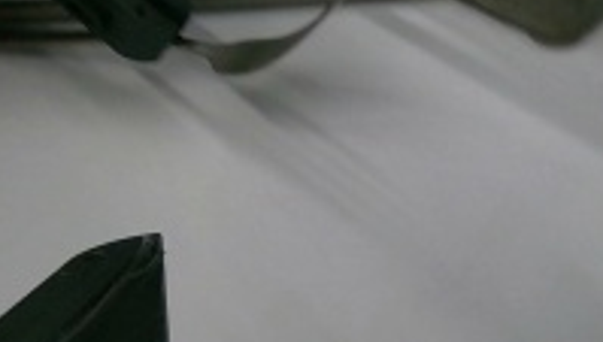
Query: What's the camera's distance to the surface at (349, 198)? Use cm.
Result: 19.5 centimetres.
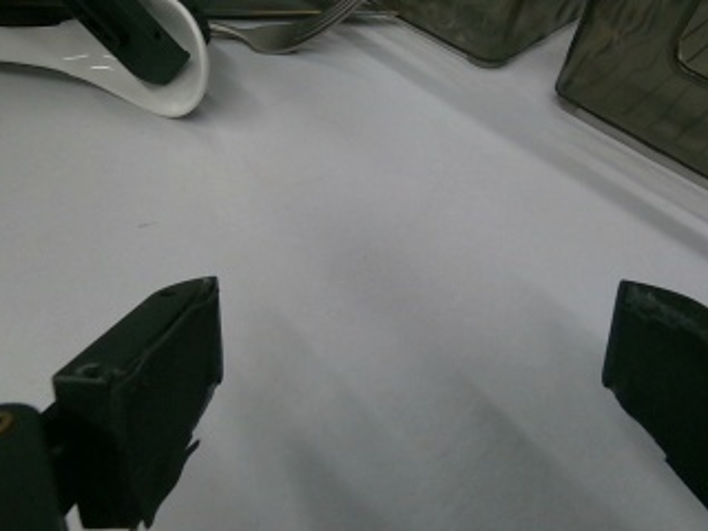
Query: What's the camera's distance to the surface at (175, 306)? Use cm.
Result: 7.6 centimetres.
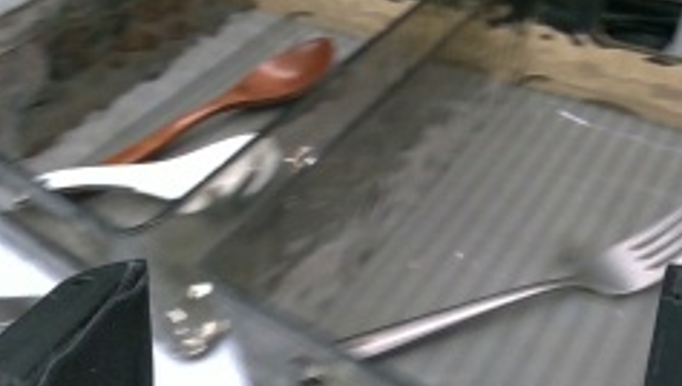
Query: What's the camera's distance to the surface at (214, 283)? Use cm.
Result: 17.5 centimetres.
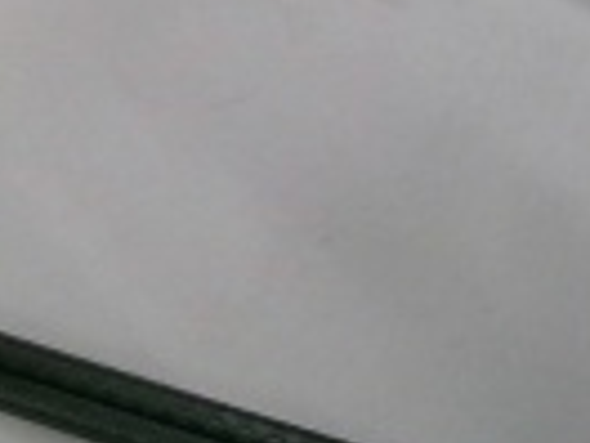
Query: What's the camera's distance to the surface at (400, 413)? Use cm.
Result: 15.6 centimetres.
